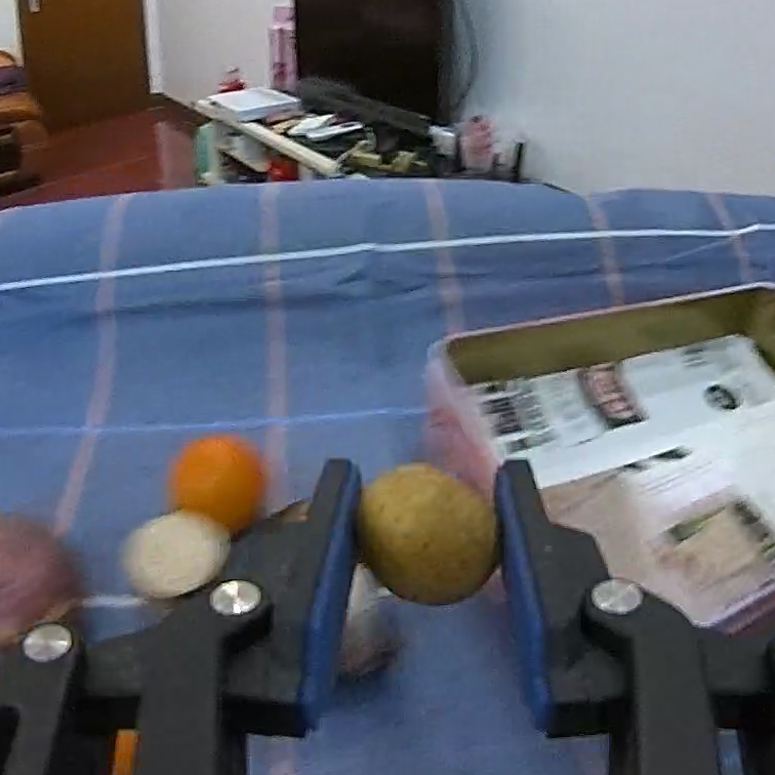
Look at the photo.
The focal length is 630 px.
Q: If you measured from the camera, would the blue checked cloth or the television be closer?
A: The blue checked cloth
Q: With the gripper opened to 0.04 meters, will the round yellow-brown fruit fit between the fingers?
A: Yes
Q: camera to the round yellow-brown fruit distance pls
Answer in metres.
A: About 0.101 meters
